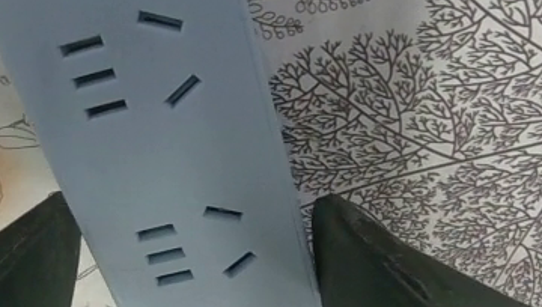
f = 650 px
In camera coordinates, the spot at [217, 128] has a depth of 120 mm.
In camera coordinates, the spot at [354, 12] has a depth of 142 mm.
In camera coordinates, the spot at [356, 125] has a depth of 156 mm.
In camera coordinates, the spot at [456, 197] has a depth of 171 mm.
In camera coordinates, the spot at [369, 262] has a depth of 103 mm.
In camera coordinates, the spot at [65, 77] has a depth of 110 mm.
